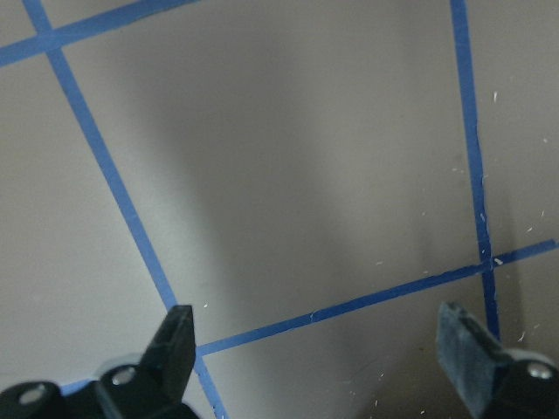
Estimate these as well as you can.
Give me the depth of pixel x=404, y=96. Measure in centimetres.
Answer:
26.8 centimetres
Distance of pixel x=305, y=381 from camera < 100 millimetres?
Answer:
no
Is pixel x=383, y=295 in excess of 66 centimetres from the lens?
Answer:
no
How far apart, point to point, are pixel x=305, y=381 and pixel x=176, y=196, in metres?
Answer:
0.189 metres
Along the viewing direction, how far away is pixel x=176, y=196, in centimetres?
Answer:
28.0 centimetres
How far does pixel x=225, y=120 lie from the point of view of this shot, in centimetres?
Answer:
26.5 centimetres
